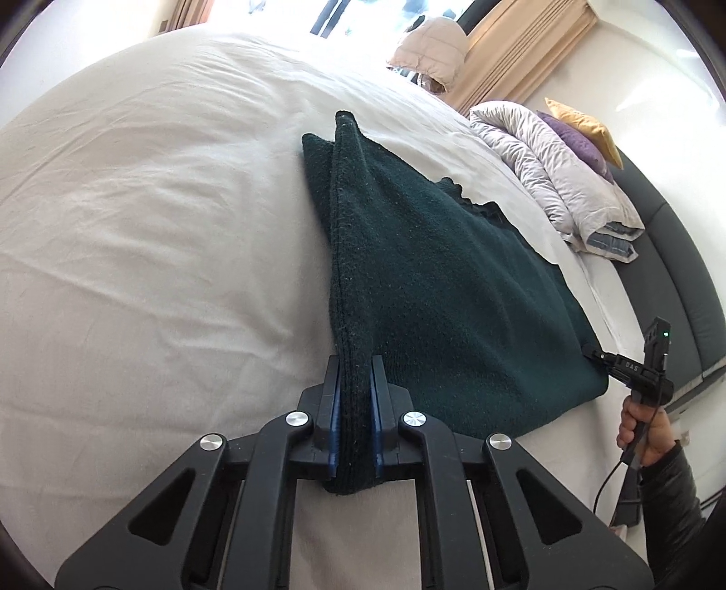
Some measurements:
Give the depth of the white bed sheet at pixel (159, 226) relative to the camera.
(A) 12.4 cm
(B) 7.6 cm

A

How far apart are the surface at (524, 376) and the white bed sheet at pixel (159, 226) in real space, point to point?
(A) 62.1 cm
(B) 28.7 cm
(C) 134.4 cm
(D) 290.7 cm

B

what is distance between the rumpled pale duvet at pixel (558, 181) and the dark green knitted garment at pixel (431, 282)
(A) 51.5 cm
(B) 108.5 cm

B

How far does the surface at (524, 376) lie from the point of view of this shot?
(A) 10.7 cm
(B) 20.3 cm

B

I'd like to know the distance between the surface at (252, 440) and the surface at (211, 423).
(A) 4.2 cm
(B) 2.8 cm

A

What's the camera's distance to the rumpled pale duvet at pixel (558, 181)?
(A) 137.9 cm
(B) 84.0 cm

B

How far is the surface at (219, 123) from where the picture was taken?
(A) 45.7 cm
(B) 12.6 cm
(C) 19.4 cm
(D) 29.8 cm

C

